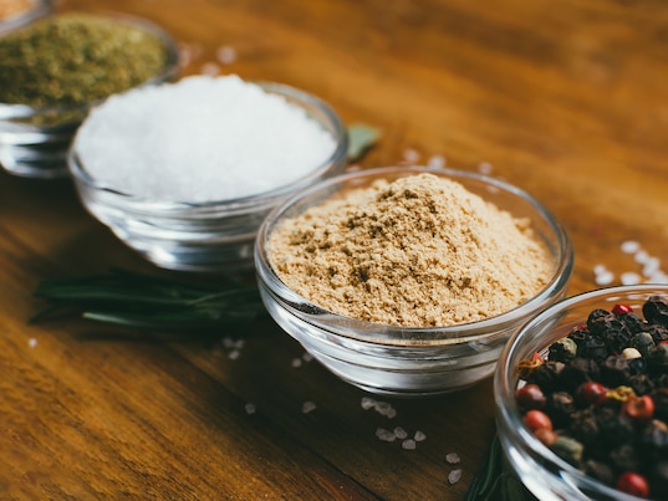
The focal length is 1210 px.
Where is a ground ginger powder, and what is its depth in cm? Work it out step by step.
Location: (411, 255)
Edges: (269, 248), (550, 260)
Size in the image = sqrt((550 - 269)^2 + (260 - 248)^2) = 281 px
Real size ≈ 6.8 cm
Depth = focal length * real size / size in the image = 1210 * 6.8 / 281 = 29.3 cm
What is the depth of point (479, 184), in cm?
32.9
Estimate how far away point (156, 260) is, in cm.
34.3
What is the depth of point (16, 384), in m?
0.308
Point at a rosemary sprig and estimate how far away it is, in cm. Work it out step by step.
Location: (149, 301)
Edges: (35, 294), (264, 308)
Size in the image = sqrt((264 - 35)^2 + (308 - 294)^2) = 229 px
Real size ≈ 6.2 cm
Depth = focal length * real size / size in the image = 1210 * 6.2 / 229 = 32.8 cm
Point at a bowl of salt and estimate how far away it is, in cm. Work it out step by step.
Location: (200, 165)
Edges: (78, 193), (345, 133)
Size in the image = sqrt((345 - 78)^2 + (193 - 133)^2) = 274 px
Real size ≈ 7.5 cm
Depth = focal length * real size / size in the image = 1210 * 7.5 / 274 = 33.1 cm
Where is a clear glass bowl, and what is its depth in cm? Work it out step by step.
Location: (399, 343)
Edges: (278, 321), (569, 279)
Size in the image = sqrt((569 - 278)^2 + (321 - 279)^2) = 294 px
Real size ≈ 6.8 cm
Depth = focal length * real size / size in the image = 1210 * 6.8 / 294 = 28.0 cm
